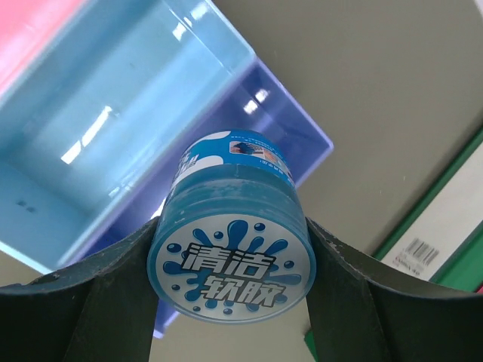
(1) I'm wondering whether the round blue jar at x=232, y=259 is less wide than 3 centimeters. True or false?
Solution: False.
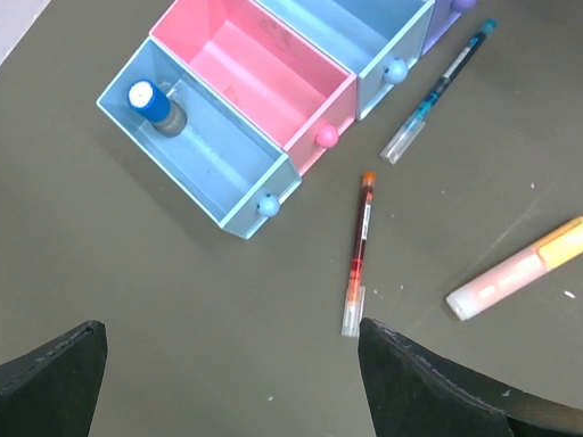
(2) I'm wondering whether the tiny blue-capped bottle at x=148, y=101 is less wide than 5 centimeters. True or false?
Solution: True.
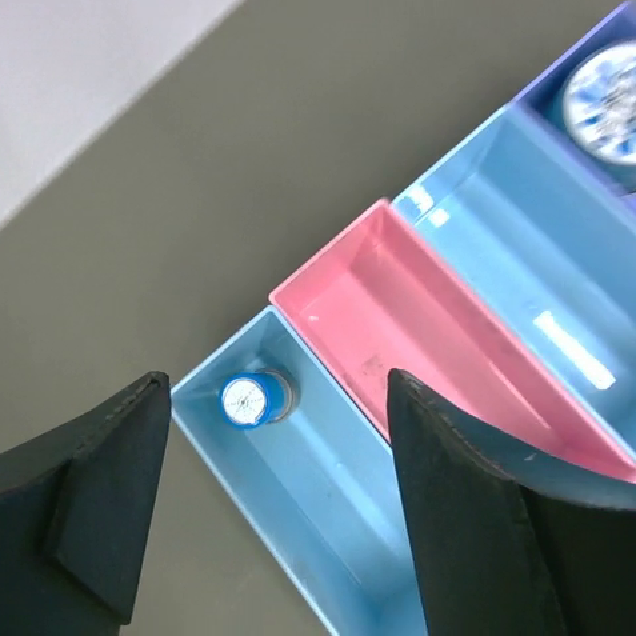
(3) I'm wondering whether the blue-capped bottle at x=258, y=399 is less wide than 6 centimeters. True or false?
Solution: True.
